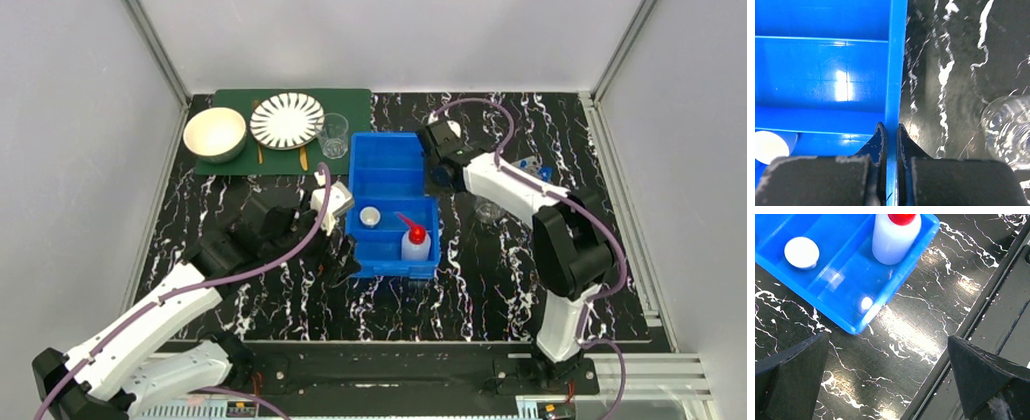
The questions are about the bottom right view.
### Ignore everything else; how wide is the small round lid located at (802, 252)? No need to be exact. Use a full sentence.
The small round lid located at (802, 252) is approximately 5 cm in width.

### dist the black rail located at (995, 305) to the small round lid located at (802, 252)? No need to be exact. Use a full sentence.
The straight-line distance between the black rail located at (995, 305) and the small round lid located at (802, 252) is 34 cm.

